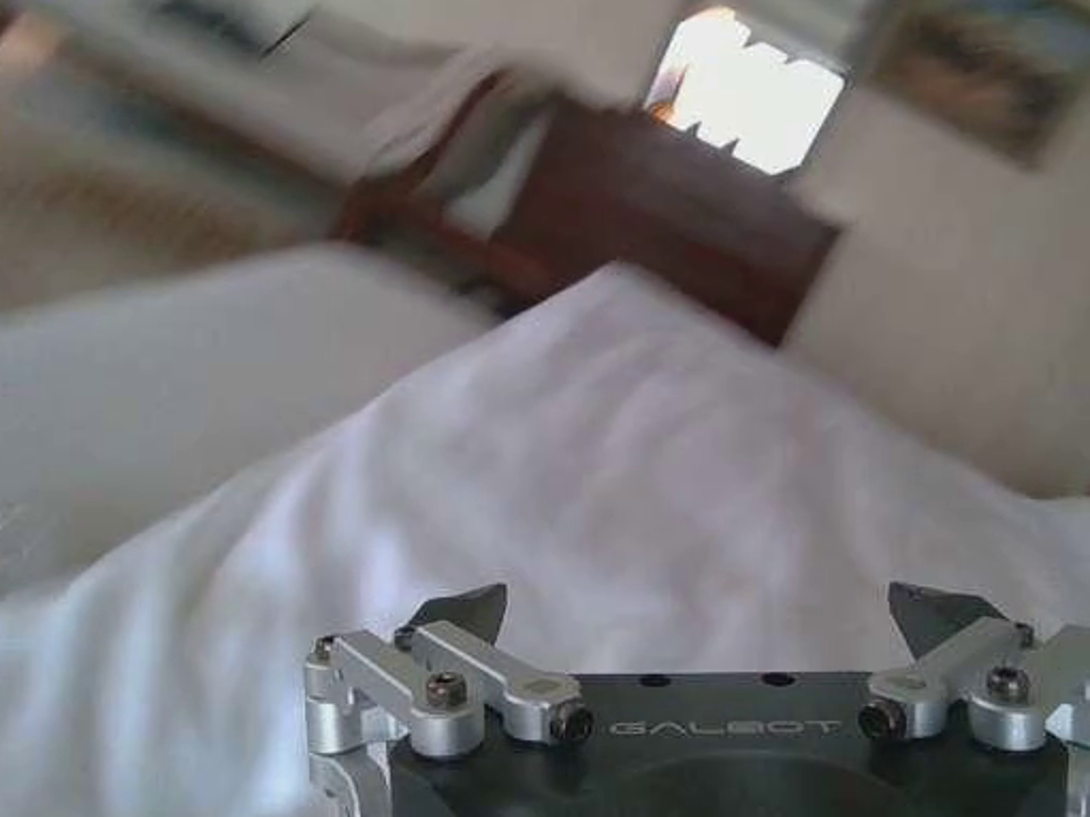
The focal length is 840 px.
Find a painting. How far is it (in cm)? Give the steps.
Pixel: (988, 50)
Opposite edges: (901, 1), (1079, 97)
Apparent size = √((1079 − 901)² + (97 − 1)²) = 202 px
True size ≈ 79.9 cm
Depth = focal length × true size / apparent size = 840 × 79.9 / 202 = 332.3 cm
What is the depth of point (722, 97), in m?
3.394
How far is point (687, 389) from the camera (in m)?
1.189
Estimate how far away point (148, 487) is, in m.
0.774
